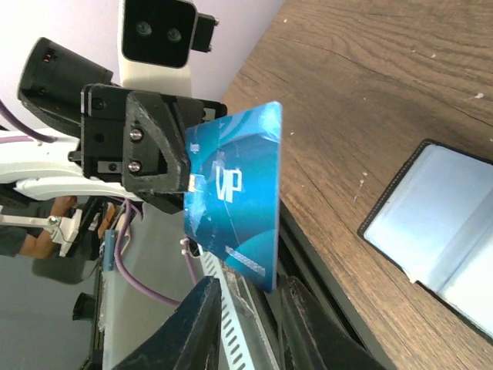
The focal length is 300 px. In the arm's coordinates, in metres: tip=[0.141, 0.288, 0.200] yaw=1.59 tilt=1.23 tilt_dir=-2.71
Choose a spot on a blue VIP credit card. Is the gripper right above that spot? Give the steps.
Blue VIP credit card: at (232, 200)
Where the gripper would land: (462, 345)
Error right in the picture ≈ 0.002 m
Error up in the picture ≈ 0.030 m
Picture right, in the arm's axes = (cos(yaw), sin(yaw)) = (cos(1.59), sin(1.59)) = (-0.019, 1.000)
Picture up, in the arm's axes = (-sin(yaw), cos(yaw)) = (-1.000, -0.019)
Move = error right * picture right + error up * picture up = 0.002 * (-0.019, 1.000) + 0.030 * (-1.000, -0.019) = (-0.030, 0.001) m
Target = tip + move = (0.141, 0.288) + (-0.030, 0.001) = (0.111, 0.289) m
Distance to move = sqrt((-0.030)^2 + 0.001^2) = 0.030 m
Lined up (within 0.02 m)? 0.030 >= 0.02, so no
